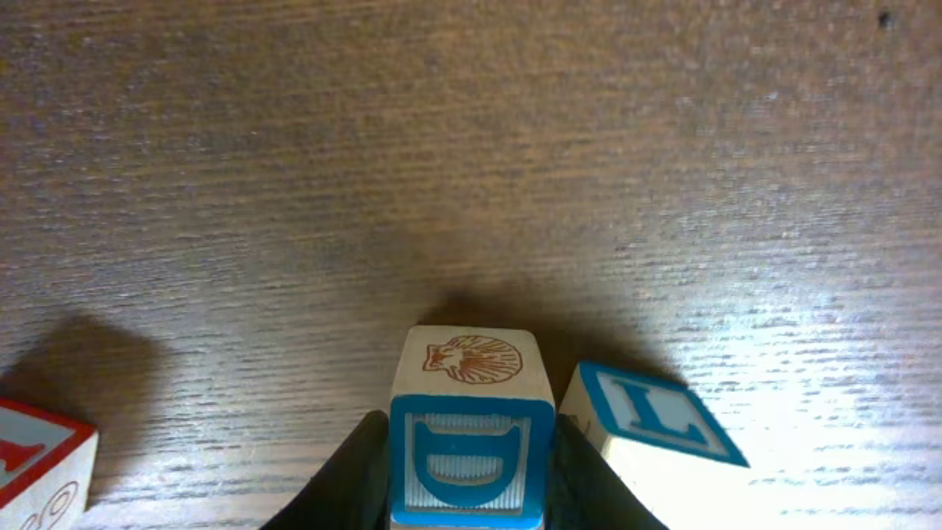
If the red-faced cube at column 47, row 442 and the blue-faced cube at column 473, row 411 got mixed up and traded places, where would the blue-faced cube at column 473, row 411 sit relative to the red-faced cube at column 47, row 442 afterward, left or right?
Options: right | left
left
Suppose a pointer is wrongly resting on the blue-faced cube at column 473, row 411 instead of the red-faced cube at column 47, row 442. To fix it, should it slide left or right in the picture?
Options: left | right
left
